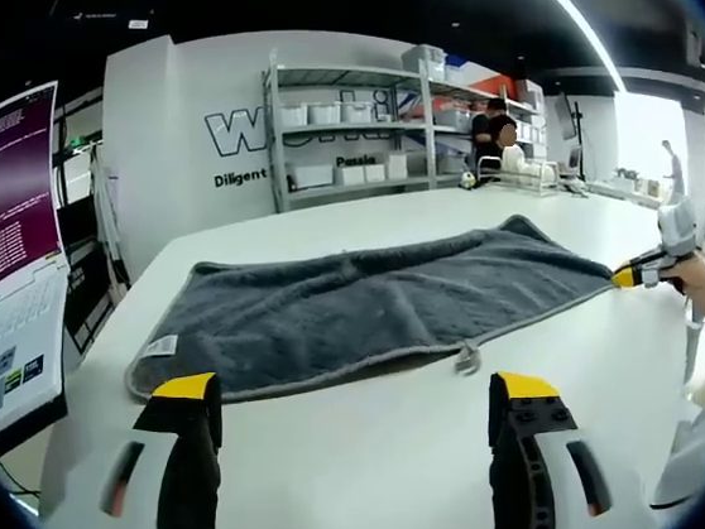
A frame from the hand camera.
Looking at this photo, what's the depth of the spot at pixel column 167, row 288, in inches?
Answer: 17.2 in
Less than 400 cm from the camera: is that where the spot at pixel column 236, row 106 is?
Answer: Yes
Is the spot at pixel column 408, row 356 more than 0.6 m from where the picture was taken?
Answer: No
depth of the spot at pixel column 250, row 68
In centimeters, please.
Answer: 205.0 cm
